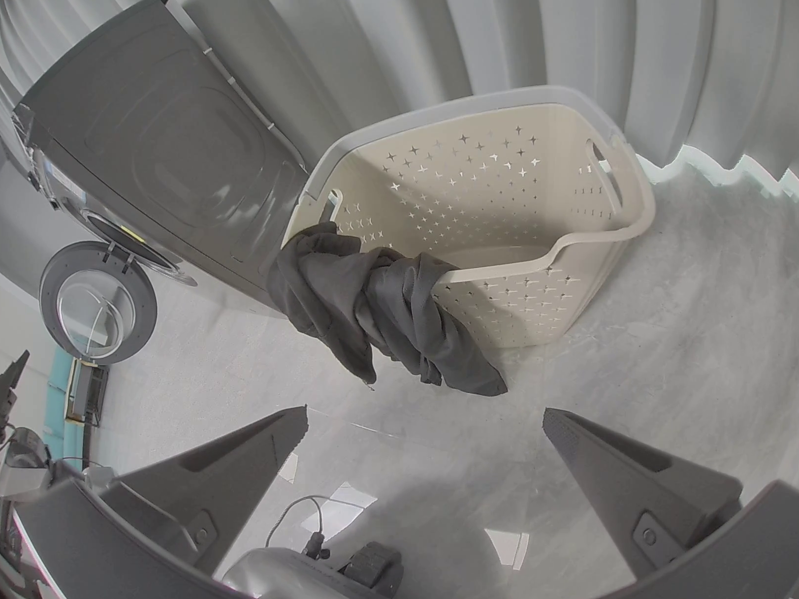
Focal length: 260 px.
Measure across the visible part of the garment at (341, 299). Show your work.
Real span: about 24.4 cm
Opposite edges: (268, 275), (477, 345)
Span in pixels = sqrt((477 - 268)^2 + (345 - 275)^2) = 220 px
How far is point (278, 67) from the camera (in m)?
0.490
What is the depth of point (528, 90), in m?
0.265
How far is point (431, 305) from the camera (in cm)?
22.6
